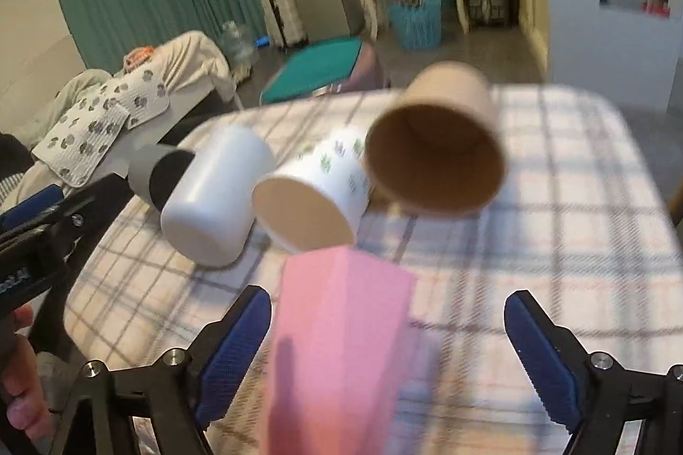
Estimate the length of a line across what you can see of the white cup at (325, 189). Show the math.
Real span ≈ 7.6 cm
Endpoints: (252, 200), (369, 183)
Span in the image = √((369 - 252)² + (200 - 183)²) = 118 px
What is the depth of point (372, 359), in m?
0.107
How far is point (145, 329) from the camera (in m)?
0.194
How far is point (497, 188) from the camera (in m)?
0.193
